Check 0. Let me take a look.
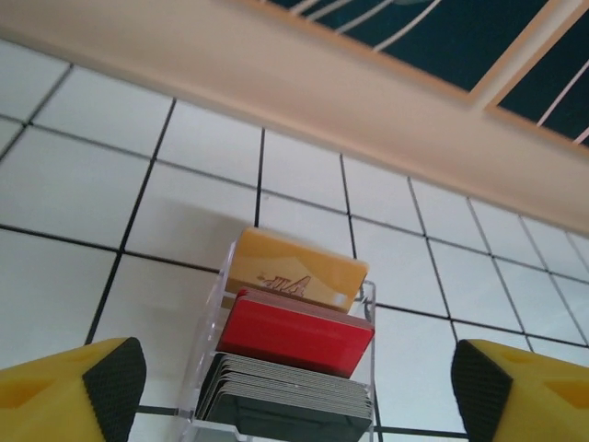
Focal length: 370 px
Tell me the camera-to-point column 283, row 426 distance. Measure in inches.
Roughly 7.3 in
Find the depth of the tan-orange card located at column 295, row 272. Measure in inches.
Roughly 9.0 in
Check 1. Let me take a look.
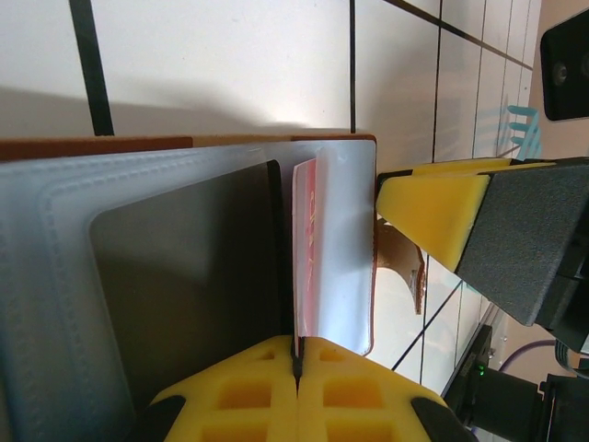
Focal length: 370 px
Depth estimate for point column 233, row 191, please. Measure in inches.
Roughly 3.6 in
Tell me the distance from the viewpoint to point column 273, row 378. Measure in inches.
Roughly 2.7 in
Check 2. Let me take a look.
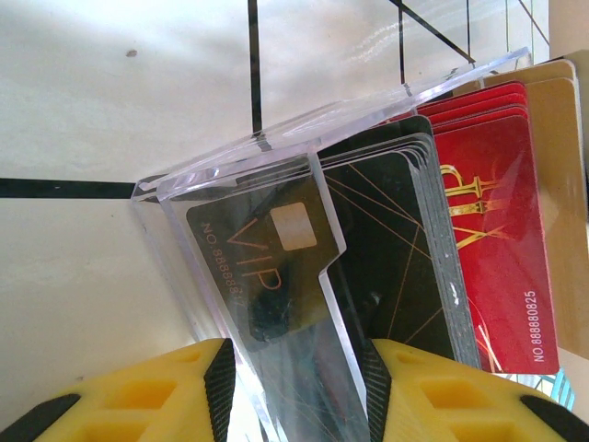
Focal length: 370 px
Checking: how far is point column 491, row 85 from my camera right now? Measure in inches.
Roughly 4.2 in
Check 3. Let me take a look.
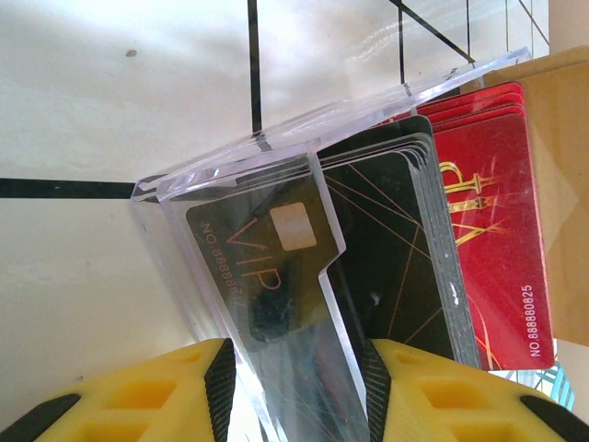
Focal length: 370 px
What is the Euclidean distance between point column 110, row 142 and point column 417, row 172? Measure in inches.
Roughly 2.8 in
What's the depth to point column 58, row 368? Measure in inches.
Roughly 3.1 in
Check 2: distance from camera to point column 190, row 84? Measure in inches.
Roughly 4.0 in
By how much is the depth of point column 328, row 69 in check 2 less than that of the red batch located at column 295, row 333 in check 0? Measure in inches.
2.6 in
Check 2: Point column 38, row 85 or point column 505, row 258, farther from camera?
Point column 505, row 258
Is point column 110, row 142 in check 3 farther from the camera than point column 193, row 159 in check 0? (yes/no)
No
